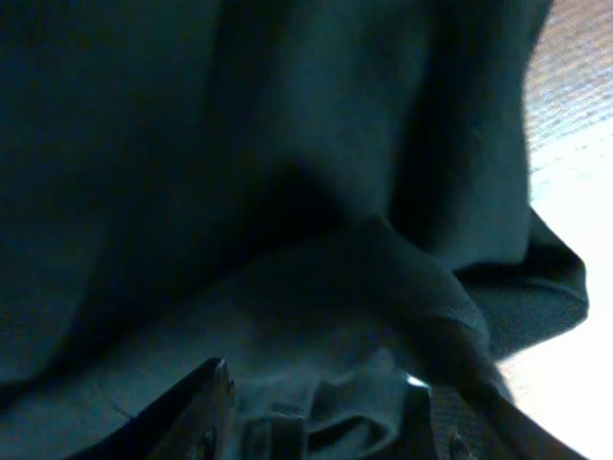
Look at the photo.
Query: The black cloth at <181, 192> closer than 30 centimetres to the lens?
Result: yep
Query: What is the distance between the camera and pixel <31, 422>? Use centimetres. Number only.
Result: 17.2
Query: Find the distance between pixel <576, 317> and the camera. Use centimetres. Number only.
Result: 14.0
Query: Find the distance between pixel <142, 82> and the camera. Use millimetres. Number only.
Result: 130
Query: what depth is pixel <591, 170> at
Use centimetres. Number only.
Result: 13.0
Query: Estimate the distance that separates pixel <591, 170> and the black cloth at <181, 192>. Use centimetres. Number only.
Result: 13.6
